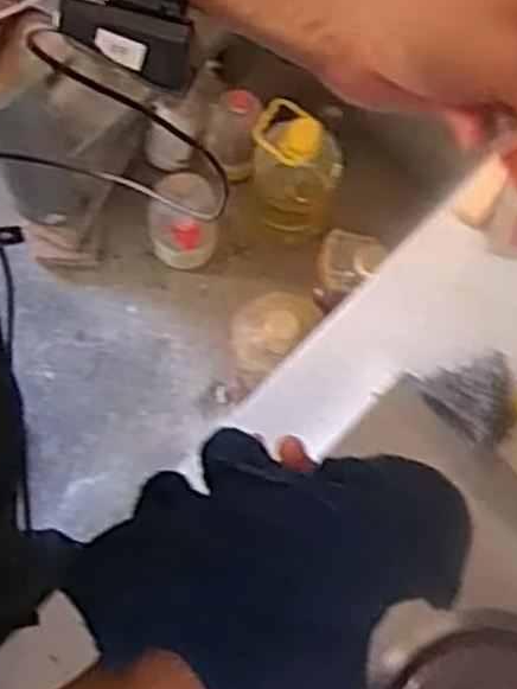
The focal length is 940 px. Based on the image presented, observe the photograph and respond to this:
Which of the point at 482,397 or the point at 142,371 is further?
the point at 142,371

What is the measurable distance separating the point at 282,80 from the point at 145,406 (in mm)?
624

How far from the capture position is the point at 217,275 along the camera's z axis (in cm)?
171.7

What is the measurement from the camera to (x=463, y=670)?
0.761 metres

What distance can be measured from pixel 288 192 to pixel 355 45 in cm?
128.1

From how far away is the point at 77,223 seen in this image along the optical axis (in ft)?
5.325

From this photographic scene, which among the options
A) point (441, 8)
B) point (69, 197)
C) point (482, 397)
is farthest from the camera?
point (69, 197)

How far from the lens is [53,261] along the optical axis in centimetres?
172.3

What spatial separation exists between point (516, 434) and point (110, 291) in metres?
1.037

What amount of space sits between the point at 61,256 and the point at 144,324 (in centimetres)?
19.8

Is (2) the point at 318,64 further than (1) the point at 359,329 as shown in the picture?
No

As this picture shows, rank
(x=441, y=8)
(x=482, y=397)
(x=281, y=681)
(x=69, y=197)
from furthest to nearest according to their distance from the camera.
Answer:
(x=69, y=197) → (x=482, y=397) → (x=281, y=681) → (x=441, y=8)

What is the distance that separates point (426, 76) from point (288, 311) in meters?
0.963

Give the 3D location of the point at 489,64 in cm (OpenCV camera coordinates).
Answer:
(9.8, -11.9, 38.9)

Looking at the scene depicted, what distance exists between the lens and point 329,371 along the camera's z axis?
869mm

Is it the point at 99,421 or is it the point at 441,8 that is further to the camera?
the point at 99,421

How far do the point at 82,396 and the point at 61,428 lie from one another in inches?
2.55

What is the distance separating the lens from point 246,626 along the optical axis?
0.470 m

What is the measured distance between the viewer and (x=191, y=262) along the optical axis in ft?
5.537

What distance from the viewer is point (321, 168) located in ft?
5.377

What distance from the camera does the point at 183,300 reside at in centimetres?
171.2

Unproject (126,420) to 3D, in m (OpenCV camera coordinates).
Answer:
(-0.225, 0.126, 1.616)

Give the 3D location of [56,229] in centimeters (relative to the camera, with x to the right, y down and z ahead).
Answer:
(-35.5, -20.2, 163.1)
